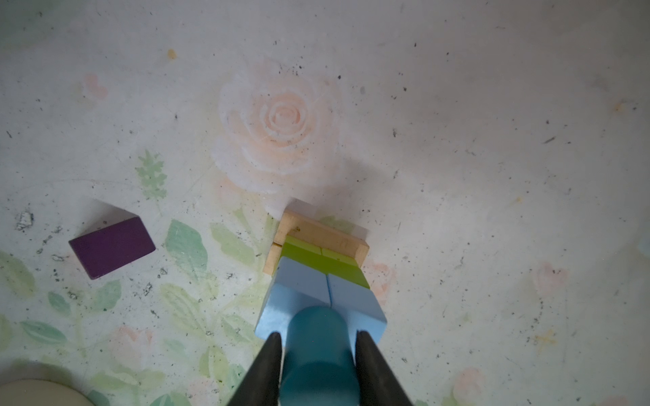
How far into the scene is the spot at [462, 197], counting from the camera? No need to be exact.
Its depth is about 20 centimeters.

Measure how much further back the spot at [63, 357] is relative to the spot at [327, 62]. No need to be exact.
Something like 4 centimeters.

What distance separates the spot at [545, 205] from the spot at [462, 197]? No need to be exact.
About 8 centimeters apart.

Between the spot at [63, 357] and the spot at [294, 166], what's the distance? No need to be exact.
~26 centimeters

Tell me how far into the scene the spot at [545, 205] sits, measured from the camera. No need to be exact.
I'd estimate 20 centimeters.

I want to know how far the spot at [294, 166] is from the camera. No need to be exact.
Looks like 18 centimeters.

